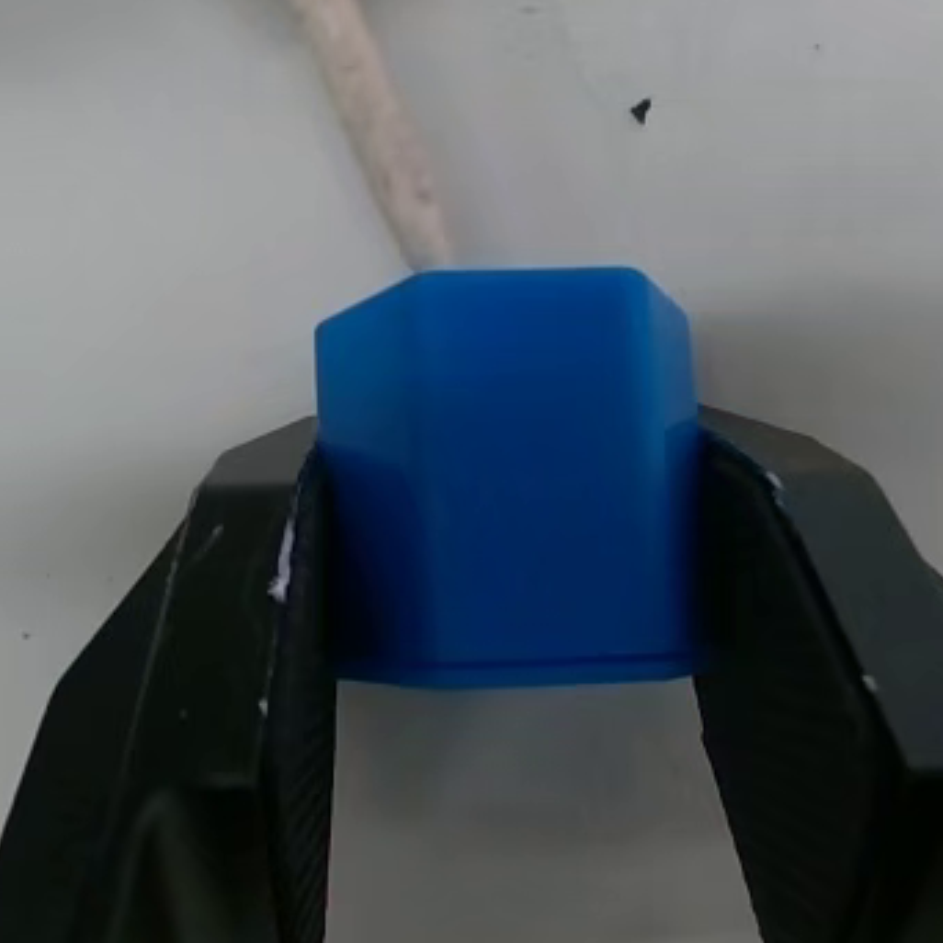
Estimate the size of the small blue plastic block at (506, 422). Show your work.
Actual span: about 2.9 cm
Endpoints: (504, 270), (511, 683)
Apparent span = sqrt((511 - 504)^2 + (683 - 270)^2) = 413 px
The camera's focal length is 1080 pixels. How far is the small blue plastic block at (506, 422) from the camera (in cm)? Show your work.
Distance from the camera = focal length * actual span / apparent span = 1080 * 2.9 / 413 = 7.6 cm
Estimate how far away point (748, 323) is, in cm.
9.9
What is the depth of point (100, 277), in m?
0.10
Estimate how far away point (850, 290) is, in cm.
9.8
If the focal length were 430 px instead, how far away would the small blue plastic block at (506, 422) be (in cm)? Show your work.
Distance from the camera = focal length * actual span / apparent span = 430 * 2.9 / 413 = 3.0 cm
